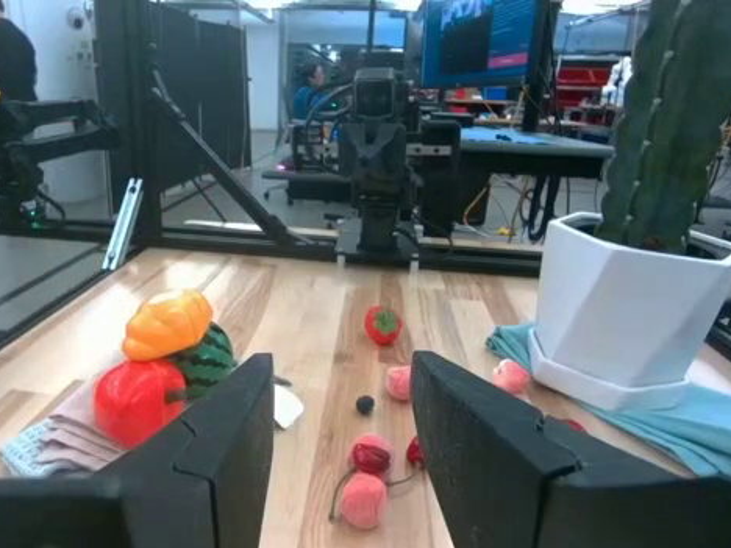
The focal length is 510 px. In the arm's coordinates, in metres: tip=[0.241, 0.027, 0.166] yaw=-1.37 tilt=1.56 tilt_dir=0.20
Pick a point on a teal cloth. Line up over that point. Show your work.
Teal cloth: at (725, 434)
Spot straight below the gripper: below the image
Offset right in the image ~ 0.316 m
Offset up in the image ~ 0.209 m
Image right, in the arm's axes = (cos(yaw), sin(yaw)) = (cos(-1.37), sin(-1.37)) = (0.199, -0.980)
Image up, in the arm's axes = (-sin(yaw), cos(yaw)) = (0.980, 0.199)
Move = offset right * image right + offset up * image up = 0.316 * (0.199, -0.980) + 0.209 * (0.980, 0.199) = (0.268, -0.268) m
Target = tip + move = (0.241, 0.027) + (0.268, -0.268) = (0.509, -0.241) m
Length of the move = sqrt(0.268**2 + (-0.268)**2) = 0.379 m
Lined up before the move (within 0.02 m)? 0.379 >= 0.02, so no
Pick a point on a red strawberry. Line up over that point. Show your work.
Red strawberry: at (381, 325)
Spot straight below the gripper: below the image
Offset right in the image ~ 0.088 m
Offset up in the image ~ 0.368 m
Image right, in the arm's axes = (cos(yaw), sin(yaw)) = (cos(-1.37), sin(-1.37)) = (0.199, -0.980)
Image up, in the arm's axes = (-sin(yaw), cos(yaw)) = (0.980, 0.199)
Move = offset right * image right + offset up * image up = 0.088 * (0.199, -0.980) + 0.368 * (0.980, 0.199) = (0.378, -0.013) m
Target = tip + move = (0.241, 0.027) + (0.378, -0.013) = (0.619, 0.014) m
Length of the move = sqrt(0.378**2 + (-0.013)**2) = 0.378 m
Lined up before the move (within 0.02 m)? 0.378 >= 0.02, so no
